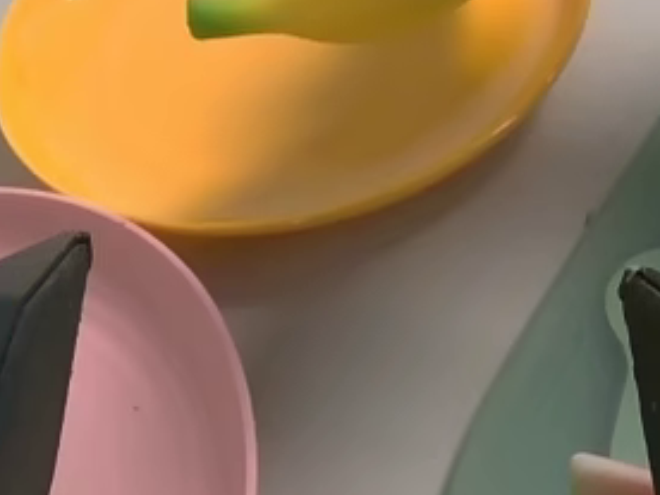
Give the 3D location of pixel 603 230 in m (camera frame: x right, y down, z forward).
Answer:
(0.072, -0.004, 0.254)

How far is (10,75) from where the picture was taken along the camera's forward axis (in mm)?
316

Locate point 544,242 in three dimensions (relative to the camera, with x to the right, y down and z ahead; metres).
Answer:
(0.057, -0.001, 0.257)

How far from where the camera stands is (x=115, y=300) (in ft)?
0.815

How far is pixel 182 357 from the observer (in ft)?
0.755

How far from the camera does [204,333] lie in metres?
0.222

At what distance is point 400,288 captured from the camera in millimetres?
255

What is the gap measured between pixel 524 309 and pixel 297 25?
0.096 m

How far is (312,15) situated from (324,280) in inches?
2.81

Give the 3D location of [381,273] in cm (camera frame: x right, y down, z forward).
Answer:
(1.4, 0.7, 25.9)

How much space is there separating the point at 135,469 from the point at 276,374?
4.3 centimetres

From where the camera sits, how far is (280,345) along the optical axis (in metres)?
0.250

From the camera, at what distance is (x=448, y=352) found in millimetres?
241

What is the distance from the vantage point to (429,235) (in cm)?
26.3

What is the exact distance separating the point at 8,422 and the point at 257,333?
0.163 metres

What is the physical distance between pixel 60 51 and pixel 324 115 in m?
0.107

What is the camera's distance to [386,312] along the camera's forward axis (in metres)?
0.251

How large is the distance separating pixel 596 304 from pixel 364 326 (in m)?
0.059
